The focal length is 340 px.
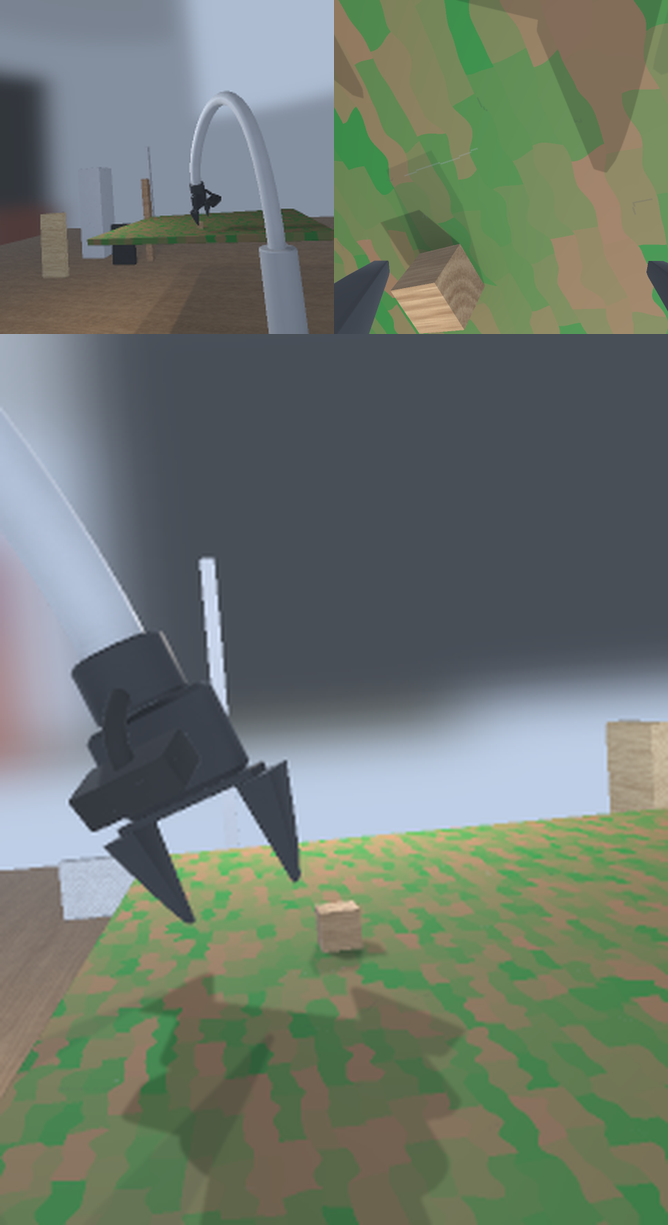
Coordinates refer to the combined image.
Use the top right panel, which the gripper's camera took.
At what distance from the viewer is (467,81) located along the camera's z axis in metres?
0.126

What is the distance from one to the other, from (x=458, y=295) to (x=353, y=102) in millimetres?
98

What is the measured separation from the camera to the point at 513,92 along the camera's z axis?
123 millimetres

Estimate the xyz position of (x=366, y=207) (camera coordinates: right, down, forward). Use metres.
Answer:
(-0.070, 0.021, 0.172)

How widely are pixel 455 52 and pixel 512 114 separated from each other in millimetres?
31

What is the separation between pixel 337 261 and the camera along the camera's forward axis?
200mm

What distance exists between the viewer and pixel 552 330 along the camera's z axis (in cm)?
16.9

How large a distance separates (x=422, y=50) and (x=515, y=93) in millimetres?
39

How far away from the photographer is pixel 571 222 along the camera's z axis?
0.456ft

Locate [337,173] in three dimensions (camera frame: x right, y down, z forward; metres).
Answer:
(-0.083, 0.003, 0.168)

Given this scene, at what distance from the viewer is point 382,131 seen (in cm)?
14.8

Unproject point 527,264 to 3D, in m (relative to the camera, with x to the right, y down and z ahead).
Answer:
(0.012, 0.045, 0.155)

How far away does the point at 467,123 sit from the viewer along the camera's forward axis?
0.439ft

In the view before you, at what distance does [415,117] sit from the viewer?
0.140 metres

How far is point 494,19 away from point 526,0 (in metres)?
0.012

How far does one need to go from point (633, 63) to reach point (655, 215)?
0.184 feet

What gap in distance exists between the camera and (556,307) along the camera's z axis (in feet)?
0.528
